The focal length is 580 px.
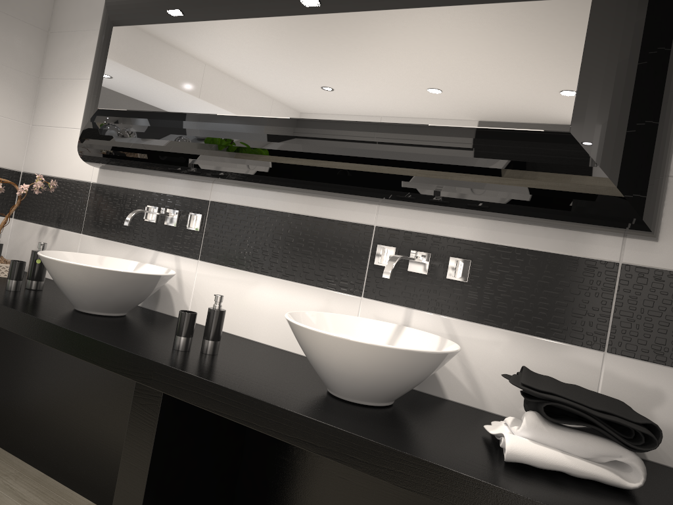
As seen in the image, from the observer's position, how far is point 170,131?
8.17ft

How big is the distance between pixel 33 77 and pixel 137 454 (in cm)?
253

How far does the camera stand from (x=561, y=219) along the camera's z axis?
1.78 metres

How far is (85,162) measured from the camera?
3149 millimetres

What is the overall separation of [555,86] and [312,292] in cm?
118

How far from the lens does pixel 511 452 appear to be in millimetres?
1413

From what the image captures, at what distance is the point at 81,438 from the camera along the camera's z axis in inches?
104

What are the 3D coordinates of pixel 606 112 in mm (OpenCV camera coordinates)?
(754, -337, 1628)

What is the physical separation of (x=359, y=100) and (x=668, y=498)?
4.75 ft

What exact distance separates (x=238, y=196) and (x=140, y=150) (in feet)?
1.64

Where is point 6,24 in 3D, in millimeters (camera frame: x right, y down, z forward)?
(-1833, -1164, 3240)

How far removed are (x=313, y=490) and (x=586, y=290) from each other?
114 centimetres

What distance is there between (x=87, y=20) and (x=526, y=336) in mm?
2892

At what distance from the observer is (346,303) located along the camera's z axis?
2.25 m

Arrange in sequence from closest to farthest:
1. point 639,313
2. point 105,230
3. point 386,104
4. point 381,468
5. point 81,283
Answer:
point 381,468 → point 639,313 → point 386,104 → point 81,283 → point 105,230

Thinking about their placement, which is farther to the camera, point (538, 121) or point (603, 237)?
point (603, 237)

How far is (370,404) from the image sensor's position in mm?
1734

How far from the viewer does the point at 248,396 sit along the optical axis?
5.34 feet

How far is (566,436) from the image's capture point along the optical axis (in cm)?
143

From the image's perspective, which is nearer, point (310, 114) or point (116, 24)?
point (310, 114)

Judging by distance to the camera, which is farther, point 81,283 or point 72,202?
point 72,202

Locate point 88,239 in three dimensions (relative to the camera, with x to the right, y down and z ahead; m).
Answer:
(-1.30, 0.03, 3.06)

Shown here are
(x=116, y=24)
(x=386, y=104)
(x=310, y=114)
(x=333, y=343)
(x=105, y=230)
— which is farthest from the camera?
(x=105, y=230)
